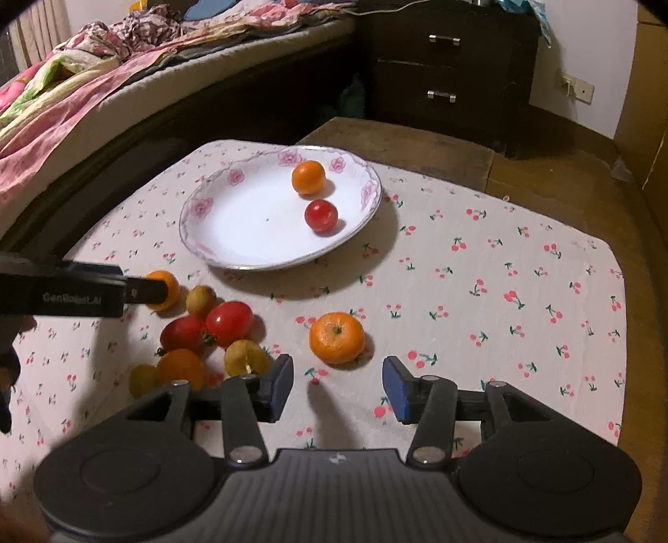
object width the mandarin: 0.035 m
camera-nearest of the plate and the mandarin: the mandarin
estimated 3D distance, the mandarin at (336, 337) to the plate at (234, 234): 0.152 m
